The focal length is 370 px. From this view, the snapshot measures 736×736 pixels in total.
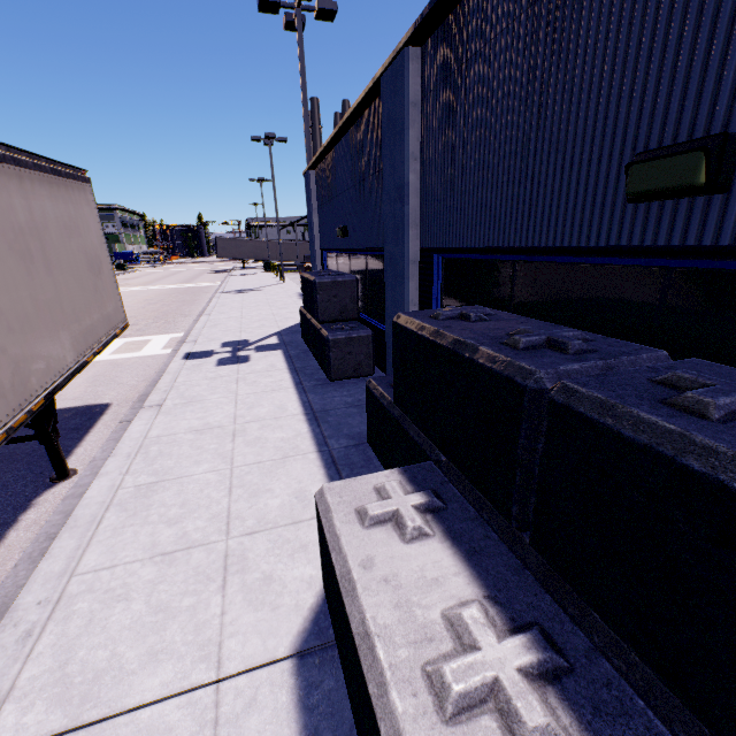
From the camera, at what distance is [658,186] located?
2.08 metres

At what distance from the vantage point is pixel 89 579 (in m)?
3.11

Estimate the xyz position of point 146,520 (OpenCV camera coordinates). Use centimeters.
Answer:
(-227, 156, 377)

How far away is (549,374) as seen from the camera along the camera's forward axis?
6.01ft

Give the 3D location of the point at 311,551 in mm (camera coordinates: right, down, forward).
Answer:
(-512, 1650, 3311)

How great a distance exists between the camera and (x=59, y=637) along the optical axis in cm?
264

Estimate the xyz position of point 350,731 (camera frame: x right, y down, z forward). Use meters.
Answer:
(-0.10, 2.08, 2.11)

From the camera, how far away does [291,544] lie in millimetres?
3395

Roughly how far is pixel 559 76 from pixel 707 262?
1.84m

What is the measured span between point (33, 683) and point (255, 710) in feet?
4.86

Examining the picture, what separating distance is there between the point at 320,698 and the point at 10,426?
153 inches

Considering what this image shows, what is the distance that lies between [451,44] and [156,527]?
6.01 m

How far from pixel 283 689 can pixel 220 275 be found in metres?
46.4

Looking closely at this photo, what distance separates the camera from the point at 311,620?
106 inches

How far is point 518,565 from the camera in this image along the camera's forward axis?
1.93 metres

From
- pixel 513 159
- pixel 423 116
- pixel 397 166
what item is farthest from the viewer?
pixel 397 166

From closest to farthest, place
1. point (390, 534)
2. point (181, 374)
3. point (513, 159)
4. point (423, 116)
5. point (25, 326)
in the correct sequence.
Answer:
point (390, 534) < point (513, 159) < point (25, 326) < point (423, 116) < point (181, 374)

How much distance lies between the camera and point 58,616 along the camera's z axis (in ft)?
9.16

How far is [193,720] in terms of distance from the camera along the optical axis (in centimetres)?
216

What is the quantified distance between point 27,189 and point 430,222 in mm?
5138

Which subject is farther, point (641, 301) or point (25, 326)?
point (25, 326)

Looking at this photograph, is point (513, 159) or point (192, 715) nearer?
point (192, 715)

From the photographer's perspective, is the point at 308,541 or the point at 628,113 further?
the point at 308,541
